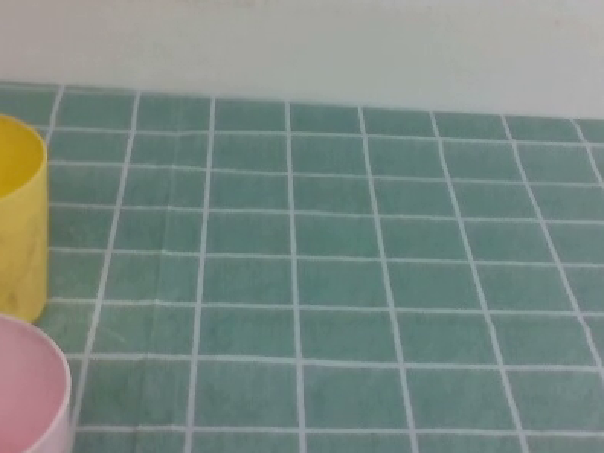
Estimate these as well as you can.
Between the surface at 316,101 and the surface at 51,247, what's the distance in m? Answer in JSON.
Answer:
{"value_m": 0.233}
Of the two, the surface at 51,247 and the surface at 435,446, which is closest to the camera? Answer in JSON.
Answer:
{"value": "surface at 435,446"}
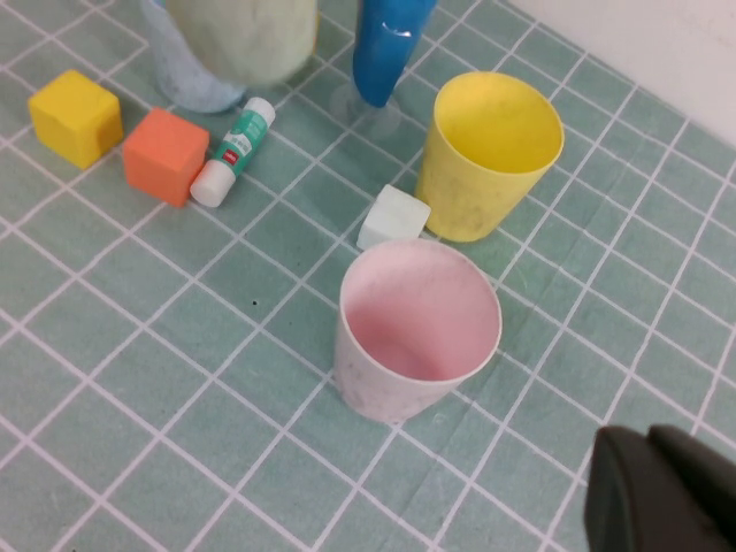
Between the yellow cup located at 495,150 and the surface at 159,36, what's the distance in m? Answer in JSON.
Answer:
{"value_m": 0.219}
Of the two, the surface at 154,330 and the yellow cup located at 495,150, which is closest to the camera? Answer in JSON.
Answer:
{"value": "surface at 154,330"}
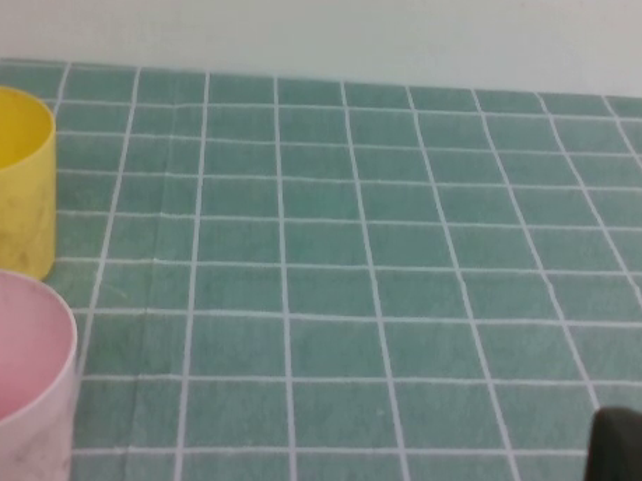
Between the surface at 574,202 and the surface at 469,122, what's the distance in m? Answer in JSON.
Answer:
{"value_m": 0.105}
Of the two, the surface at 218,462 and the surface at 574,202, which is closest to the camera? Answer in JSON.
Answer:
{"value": "surface at 218,462"}
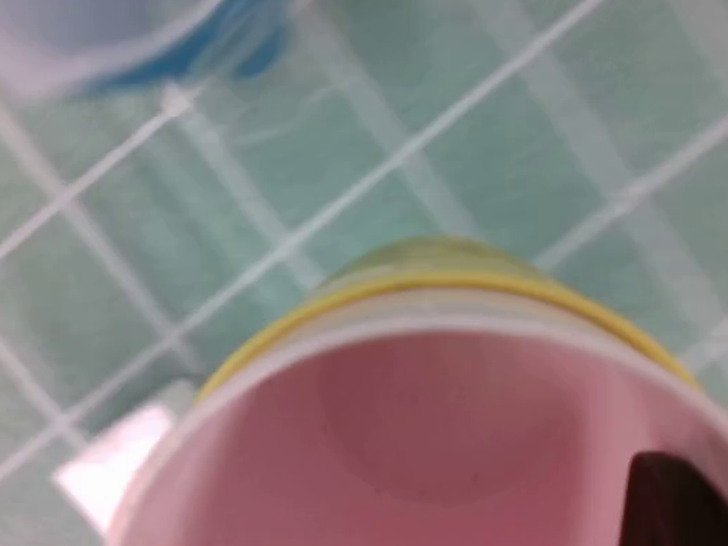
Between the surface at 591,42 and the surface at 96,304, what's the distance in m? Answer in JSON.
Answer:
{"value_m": 0.170}
